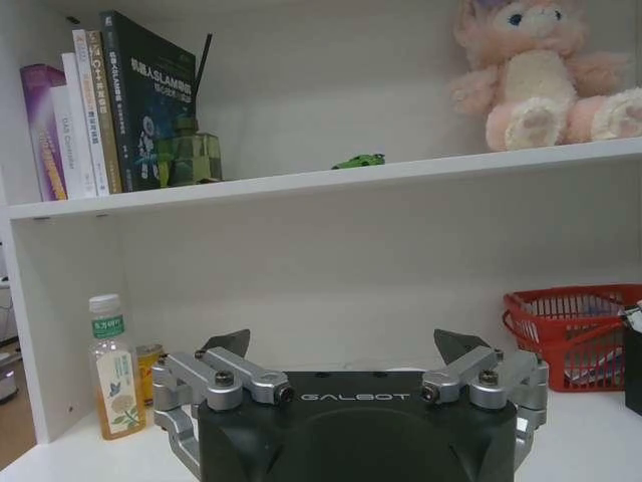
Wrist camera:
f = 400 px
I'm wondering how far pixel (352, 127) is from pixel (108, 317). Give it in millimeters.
504 millimeters

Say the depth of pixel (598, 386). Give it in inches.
22.1 inches

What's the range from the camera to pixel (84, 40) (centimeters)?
55.5 centimeters

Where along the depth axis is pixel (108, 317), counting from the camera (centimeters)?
56.4 centimeters

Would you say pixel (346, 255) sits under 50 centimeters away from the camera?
no

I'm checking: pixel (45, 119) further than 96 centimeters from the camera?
no

